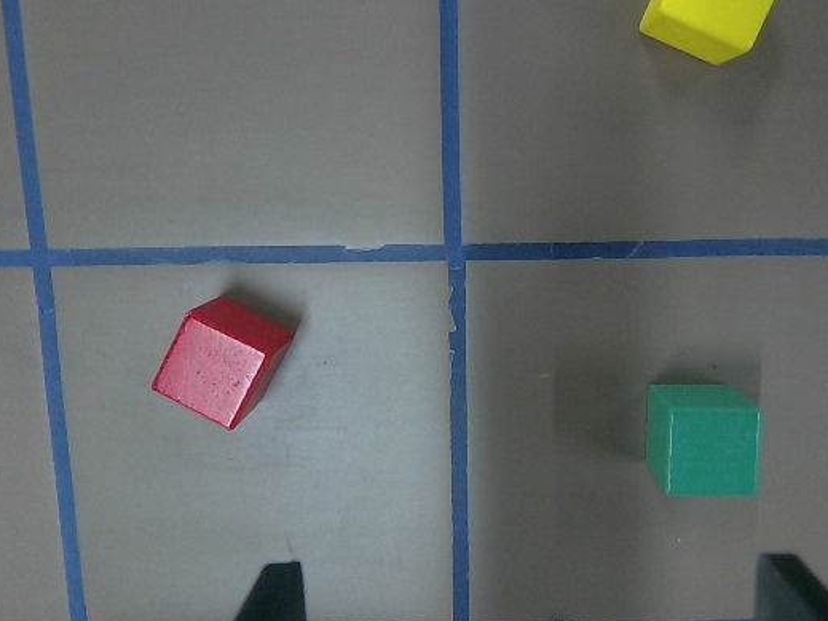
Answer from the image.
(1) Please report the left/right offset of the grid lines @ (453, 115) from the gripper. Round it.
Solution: Looks like 2 centimetres to the left.
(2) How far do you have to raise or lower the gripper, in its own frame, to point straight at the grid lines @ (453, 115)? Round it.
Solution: Go 14 centimetres up.
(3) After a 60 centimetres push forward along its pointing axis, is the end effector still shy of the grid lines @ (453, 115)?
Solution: No.
